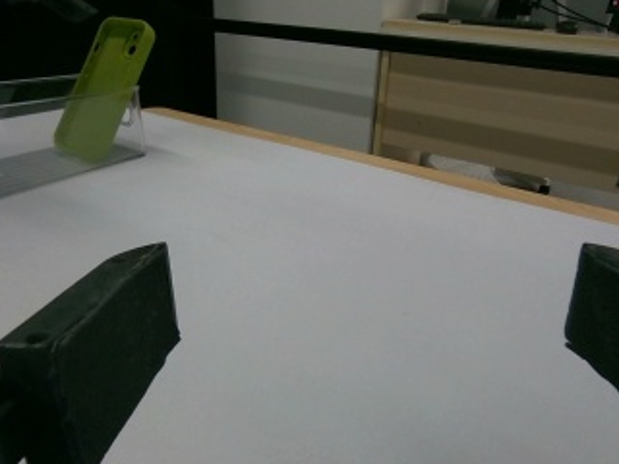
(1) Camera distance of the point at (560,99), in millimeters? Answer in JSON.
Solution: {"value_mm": 1197}
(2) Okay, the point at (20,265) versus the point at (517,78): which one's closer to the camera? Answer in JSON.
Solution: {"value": "point at (20,265)"}
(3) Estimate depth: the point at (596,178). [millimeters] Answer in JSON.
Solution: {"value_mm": 1236}
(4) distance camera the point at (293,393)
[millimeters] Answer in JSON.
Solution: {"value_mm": 196}
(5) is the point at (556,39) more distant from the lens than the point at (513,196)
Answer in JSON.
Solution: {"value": true}
